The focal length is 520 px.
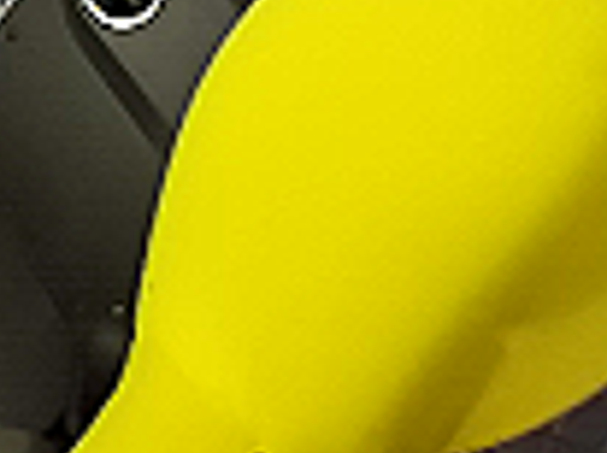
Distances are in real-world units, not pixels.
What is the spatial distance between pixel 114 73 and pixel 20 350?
0.738 ft

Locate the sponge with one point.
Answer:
(427, 220)

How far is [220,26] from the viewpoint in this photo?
252mm

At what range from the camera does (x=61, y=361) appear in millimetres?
345

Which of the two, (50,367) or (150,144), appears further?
(50,367)

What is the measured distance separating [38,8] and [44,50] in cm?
2.2

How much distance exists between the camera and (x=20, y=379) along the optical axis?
0.359 meters

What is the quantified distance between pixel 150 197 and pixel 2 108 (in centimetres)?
11.3

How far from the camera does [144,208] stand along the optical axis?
276 mm

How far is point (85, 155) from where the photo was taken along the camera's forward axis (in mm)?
280

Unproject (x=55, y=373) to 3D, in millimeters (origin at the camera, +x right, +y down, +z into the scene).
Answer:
(-180, 108, 348)

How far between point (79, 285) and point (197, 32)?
0.162 metres

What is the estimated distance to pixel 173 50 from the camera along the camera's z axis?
0.258 metres

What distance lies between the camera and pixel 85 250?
0.954ft

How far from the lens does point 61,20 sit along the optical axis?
0.267 meters

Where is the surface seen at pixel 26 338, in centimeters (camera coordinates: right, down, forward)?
(-20.4, 8.3, 35.0)
